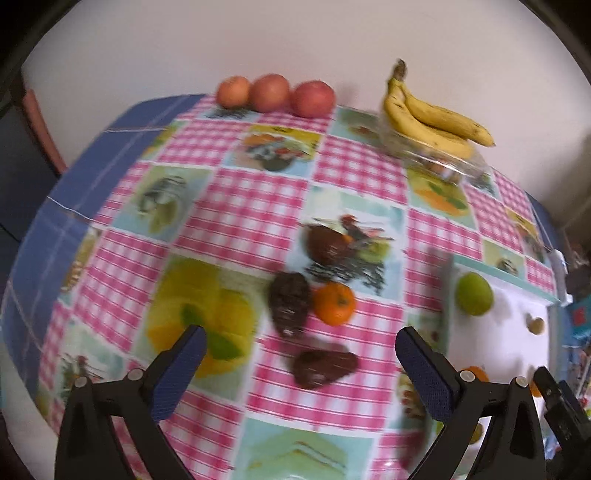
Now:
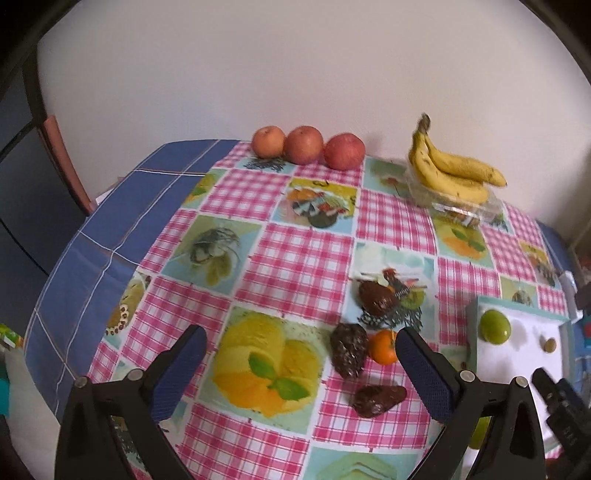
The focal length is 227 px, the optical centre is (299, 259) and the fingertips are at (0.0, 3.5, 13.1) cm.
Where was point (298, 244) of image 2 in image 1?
[247, 187]
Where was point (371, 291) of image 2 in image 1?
[322, 238]
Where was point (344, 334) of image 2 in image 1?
[281, 284]
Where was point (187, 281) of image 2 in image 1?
[132, 232]
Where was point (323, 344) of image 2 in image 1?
[260, 295]
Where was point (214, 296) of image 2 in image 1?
[155, 245]
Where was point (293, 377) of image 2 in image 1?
[225, 332]
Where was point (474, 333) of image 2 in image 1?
[448, 298]
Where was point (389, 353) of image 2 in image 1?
[335, 311]
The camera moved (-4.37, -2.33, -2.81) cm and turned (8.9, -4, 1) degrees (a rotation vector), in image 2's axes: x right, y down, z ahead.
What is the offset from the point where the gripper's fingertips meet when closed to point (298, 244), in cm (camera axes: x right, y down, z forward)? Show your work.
Match in image 1: (247, 187)
Lens distortion: too large to triangulate
Estimated depth ≈ 29.7 cm
Right of the camera = (x - centre x) * depth / focal length = (298 - 299) * 29.7 / 227 = -0.1 cm
Down from the camera = (y - centre y) * depth / focal length = (244 - 259) * 29.7 / 227 = -2.0 cm
From the fingertips = (right, down, depth) - fingertips = (-0.1, -2.0, 29.7) - (0.0, 3.5, 13.1) = (-0.1, -5.5, 16.6) cm
Would closing now pinch that exact spot? no
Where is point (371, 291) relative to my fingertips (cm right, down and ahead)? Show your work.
Match in image 1: (322, 238)
Lens distortion: too large to triangulate
Estimated depth ≈ 23.0 cm
Right of the camera ≈ 7.7 cm
Down from the camera ≈ 3.4 cm
From the fingertips = (right, down, depth) - fingertips = (7.7, 3.4, 23.0) - (0.0, 3.5, 13.1) = (7.7, -0.1, 9.9) cm
Would closing now pinch that exact spot? no
